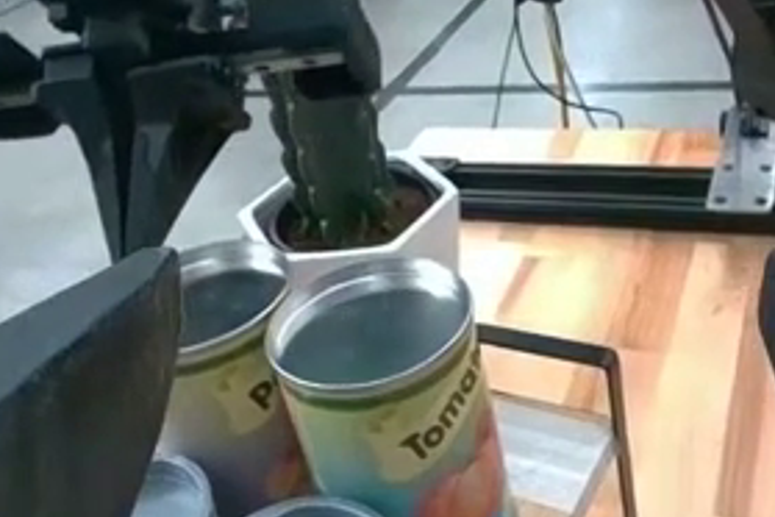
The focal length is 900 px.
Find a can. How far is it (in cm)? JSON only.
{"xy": [370, 332], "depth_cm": 28.3}
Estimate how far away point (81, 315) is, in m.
0.084
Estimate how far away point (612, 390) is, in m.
0.346
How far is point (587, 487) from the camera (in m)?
0.334
